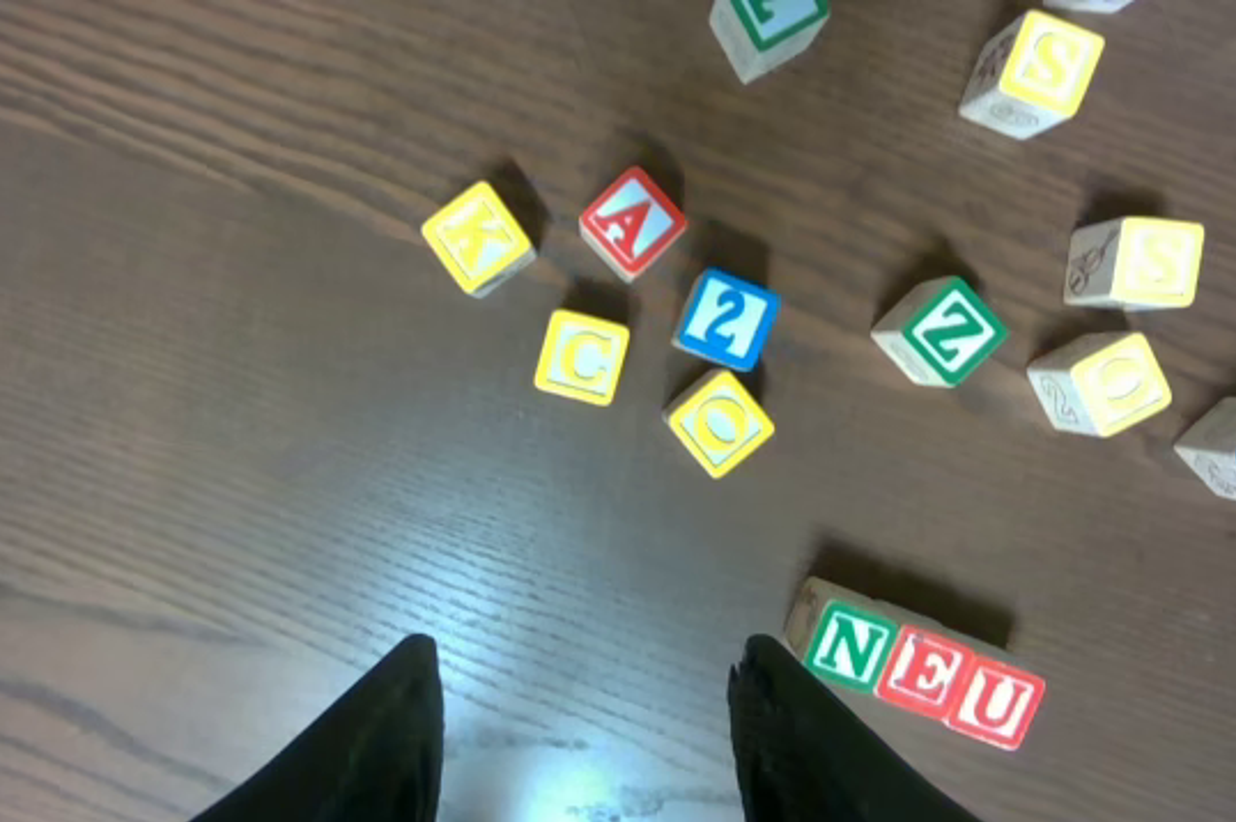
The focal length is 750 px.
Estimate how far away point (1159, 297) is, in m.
0.269
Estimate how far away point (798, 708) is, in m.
0.072
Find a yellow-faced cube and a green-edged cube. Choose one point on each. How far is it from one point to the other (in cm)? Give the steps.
Yellow-faced cube: at (720, 423), depth ≈ 27.6 cm
Green-edged cube: at (853, 644), depth ≈ 28.1 cm
Gap across the image ≈ 9.8 cm
Depth gap = 28.1 - 27.6 = 0.5 cm
Distance = √(gap across the image² + depth gap²) = √(9.8² + 0.5²) = 9.8 cm
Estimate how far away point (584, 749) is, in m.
0.319
